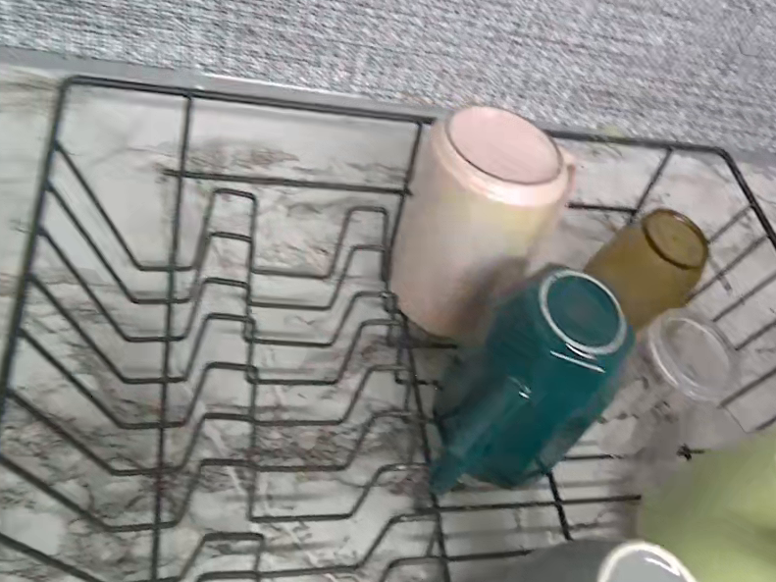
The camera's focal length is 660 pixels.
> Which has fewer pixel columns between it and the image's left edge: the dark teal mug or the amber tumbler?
The dark teal mug.
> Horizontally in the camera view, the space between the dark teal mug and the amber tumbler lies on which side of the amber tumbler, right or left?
Left.
